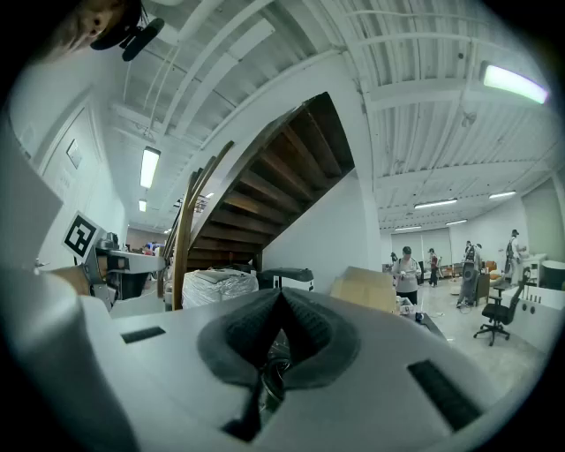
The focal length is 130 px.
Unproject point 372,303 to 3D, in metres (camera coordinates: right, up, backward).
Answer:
(0.737, -0.642, -0.862)

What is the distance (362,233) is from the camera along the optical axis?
1589 mm

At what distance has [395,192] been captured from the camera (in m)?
2.372

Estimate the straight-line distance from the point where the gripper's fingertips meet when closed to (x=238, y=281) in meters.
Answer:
1.016

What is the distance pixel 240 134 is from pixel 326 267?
1881mm

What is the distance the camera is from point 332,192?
185.7 cm

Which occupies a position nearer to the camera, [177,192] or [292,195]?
[292,195]

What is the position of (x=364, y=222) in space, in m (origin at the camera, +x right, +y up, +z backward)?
(1.086, 0.028, -1.599)

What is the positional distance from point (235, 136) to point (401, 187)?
310.3cm

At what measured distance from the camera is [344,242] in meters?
1.684

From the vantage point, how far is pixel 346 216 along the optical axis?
1.721 meters

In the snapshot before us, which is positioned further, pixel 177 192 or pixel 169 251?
pixel 177 192

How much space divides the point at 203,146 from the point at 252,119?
65.5 cm

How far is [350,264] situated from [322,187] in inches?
44.34

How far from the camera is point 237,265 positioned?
1.926 m

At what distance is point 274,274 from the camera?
1.563 metres

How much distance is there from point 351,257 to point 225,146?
198.1 cm

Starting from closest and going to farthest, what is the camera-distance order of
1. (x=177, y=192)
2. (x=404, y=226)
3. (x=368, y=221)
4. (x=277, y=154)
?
1. (x=277, y=154)
2. (x=368, y=221)
3. (x=177, y=192)
4. (x=404, y=226)

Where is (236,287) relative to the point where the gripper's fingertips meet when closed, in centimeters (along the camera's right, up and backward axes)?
(-35.0, -43.8, -84.0)

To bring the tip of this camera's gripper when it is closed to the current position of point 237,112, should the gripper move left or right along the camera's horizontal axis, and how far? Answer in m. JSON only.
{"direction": "left", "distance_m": 0.348}

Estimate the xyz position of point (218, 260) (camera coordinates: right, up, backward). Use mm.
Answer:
(-1052, -607, -2036)

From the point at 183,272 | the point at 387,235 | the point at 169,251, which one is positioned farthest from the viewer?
the point at 387,235

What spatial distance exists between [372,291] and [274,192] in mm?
1398

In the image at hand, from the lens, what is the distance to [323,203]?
6.251ft

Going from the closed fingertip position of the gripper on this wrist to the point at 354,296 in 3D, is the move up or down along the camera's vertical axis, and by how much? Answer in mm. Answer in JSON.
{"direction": "down", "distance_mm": 561}

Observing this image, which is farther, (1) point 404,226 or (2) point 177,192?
(1) point 404,226

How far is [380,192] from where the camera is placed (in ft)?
8.268
